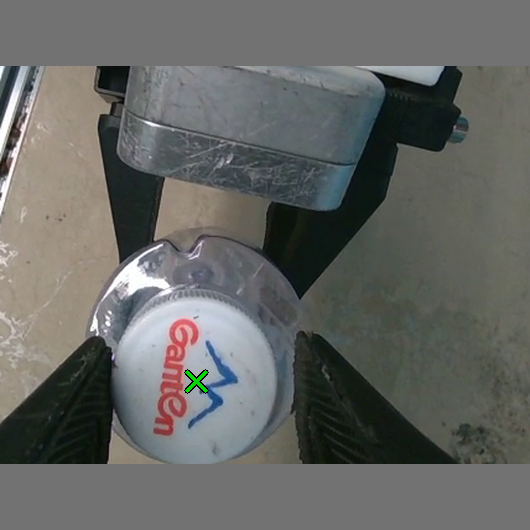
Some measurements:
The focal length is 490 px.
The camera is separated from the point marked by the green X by 3.5 inches.
